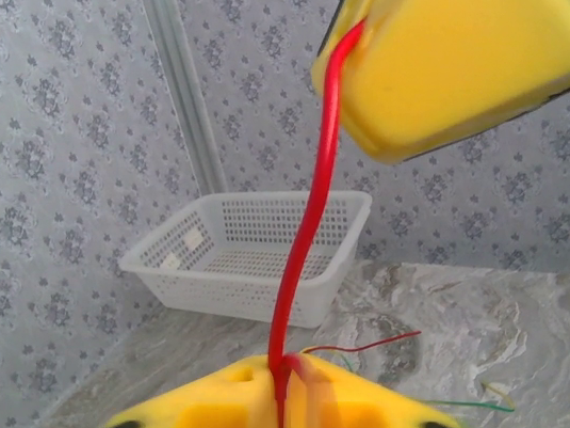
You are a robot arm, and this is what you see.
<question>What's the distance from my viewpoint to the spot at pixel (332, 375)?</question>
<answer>About 0.079m.</answer>
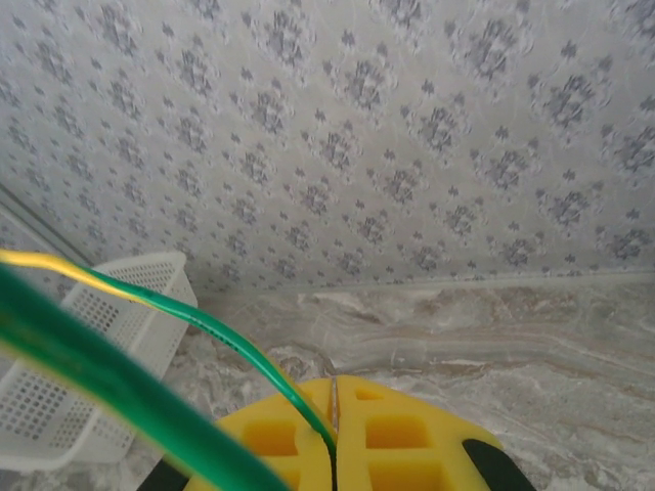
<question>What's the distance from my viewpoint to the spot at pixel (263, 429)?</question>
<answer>About 0.071m.</answer>
